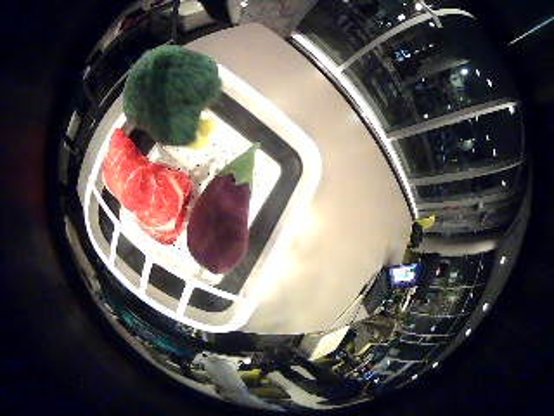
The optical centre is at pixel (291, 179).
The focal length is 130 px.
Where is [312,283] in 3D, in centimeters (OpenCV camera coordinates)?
(5.9, 34.2, 32.9)

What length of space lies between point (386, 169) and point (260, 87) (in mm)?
777

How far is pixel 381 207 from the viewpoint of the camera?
1.934 feet

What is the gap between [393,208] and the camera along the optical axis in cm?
68.2

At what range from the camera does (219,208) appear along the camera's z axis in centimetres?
14.0

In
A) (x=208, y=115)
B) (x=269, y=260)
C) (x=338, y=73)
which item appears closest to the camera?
(x=269, y=260)

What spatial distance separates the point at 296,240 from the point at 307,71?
1.996 ft

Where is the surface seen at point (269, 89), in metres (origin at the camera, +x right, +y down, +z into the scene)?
(-0.073, -0.255, 0.343)

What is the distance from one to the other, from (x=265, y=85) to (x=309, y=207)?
380 mm

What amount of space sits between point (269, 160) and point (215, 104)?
165 mm

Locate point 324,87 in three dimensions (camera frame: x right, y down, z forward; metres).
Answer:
(0.131, -0.369, 0.480)

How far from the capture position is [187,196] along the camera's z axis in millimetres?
163

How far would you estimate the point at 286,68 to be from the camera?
39.0 cm

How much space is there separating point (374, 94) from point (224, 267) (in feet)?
9.12

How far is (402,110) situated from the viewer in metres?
2.53

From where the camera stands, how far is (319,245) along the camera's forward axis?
0.36 meters

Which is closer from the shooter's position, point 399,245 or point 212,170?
point 212,170

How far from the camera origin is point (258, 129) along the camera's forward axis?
23.1cm

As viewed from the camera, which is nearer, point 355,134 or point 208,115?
point 208,115

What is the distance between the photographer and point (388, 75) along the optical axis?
2.58 m

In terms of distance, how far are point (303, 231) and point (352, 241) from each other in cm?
24.3

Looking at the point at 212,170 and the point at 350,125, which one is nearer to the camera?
the point at 212,170

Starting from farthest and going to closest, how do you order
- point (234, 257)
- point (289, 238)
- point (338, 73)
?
1. point (338, 73)
2. point (289, 238)
3. point (234, 257)
